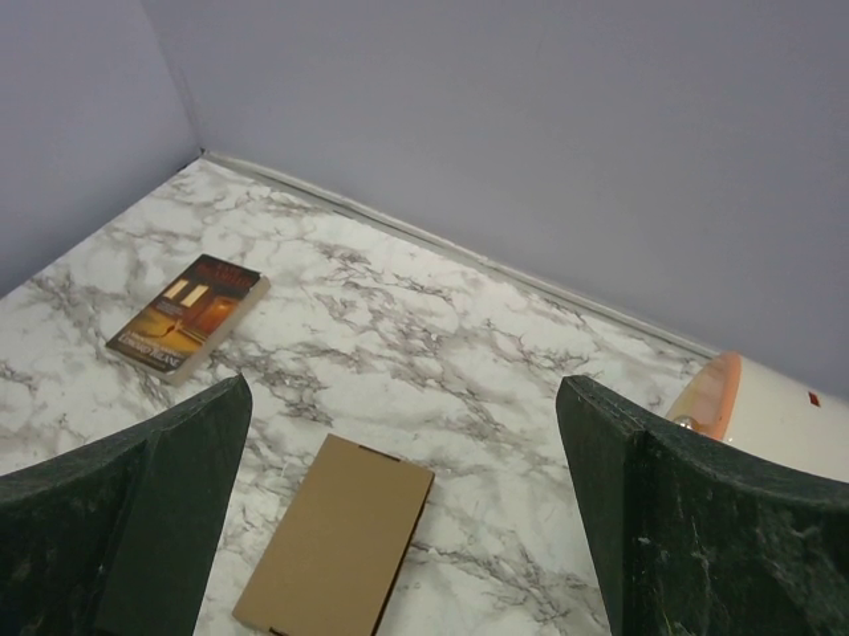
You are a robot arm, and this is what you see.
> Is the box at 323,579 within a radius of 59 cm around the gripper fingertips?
yes
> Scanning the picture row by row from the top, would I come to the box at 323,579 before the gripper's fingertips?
no
